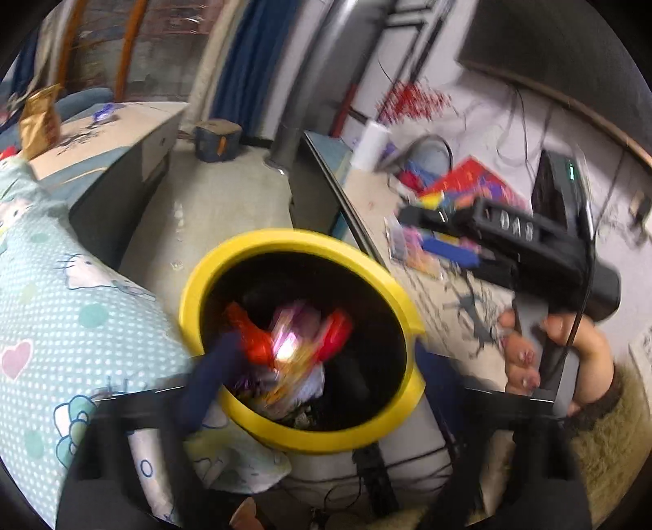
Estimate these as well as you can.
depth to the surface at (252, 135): 1.732 meters
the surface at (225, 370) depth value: 0.092 meters
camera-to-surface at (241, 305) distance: 0.331 meters
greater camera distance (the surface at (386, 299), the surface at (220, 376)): The surface at (386, 299)
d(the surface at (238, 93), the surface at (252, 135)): 0.405 meters
